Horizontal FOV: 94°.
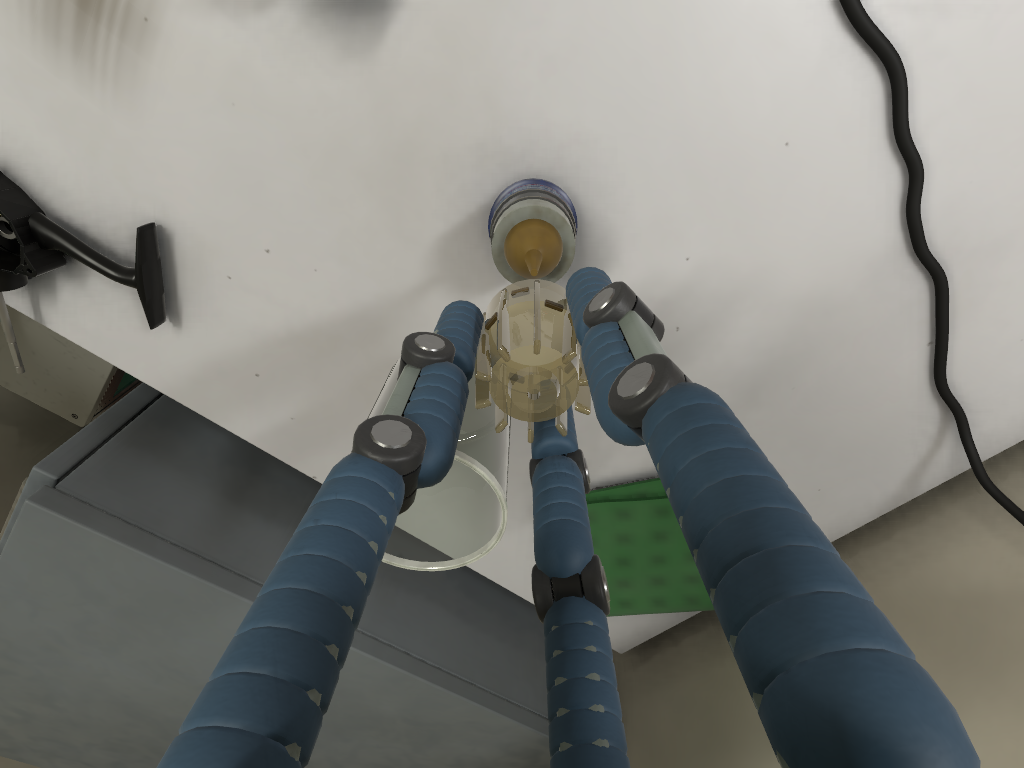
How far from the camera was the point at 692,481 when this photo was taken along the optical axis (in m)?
0.07

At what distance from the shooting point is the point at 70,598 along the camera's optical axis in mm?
338

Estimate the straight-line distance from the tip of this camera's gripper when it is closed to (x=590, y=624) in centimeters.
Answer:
8.7

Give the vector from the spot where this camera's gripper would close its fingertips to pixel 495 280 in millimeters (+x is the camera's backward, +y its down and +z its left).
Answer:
(-119, -51, 17)

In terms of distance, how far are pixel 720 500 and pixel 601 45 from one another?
0.24m

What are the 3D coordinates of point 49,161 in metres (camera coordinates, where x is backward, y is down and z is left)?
(-0.257, -0.119, 0.247)

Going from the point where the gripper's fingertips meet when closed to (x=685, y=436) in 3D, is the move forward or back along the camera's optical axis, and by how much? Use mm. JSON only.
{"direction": "back", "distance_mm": 92}

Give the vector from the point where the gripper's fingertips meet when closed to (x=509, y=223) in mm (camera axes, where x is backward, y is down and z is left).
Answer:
(-56, -64, 9)

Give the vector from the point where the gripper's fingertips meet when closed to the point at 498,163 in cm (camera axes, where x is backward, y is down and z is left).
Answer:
(-8.5, -10.5, 1.5)

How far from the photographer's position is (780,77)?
0.750 feet

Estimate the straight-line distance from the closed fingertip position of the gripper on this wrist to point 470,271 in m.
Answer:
0.13

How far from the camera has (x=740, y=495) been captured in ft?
0.20

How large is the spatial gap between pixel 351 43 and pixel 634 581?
0.42 m

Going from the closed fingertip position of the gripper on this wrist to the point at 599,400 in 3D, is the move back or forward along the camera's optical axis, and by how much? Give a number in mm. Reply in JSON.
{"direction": "back", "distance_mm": 65}

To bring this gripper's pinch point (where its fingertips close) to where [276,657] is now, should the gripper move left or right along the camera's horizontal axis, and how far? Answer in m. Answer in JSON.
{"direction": "left", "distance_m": 0.038}

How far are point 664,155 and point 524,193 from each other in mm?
76

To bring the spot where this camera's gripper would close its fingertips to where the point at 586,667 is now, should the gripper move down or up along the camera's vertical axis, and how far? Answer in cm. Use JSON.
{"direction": "down", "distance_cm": 7.2}

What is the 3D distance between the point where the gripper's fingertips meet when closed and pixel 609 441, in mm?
197

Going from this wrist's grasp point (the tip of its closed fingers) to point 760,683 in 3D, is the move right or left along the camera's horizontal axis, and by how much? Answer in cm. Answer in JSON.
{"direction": "right", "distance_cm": 1.7}

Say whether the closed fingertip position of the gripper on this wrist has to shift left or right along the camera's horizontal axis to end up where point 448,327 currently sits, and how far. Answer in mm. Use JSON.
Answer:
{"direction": "left", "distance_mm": 28}
